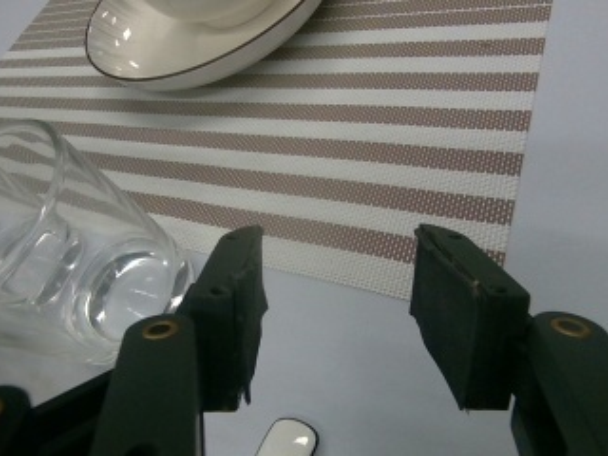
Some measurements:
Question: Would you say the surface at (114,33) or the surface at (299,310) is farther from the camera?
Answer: The surface at (114,33).

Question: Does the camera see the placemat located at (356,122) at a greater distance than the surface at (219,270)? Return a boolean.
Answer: True

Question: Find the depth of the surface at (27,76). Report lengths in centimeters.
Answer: 35.1cm.

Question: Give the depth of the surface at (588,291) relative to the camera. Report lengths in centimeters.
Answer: 13.7cm.

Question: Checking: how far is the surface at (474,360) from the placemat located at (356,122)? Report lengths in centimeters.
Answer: 15.2cm.

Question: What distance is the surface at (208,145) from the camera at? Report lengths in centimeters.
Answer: 23.2cm.

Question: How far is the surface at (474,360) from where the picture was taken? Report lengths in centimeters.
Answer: 7.3cm.

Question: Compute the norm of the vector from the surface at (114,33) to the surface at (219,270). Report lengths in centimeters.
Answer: 27.1cm.

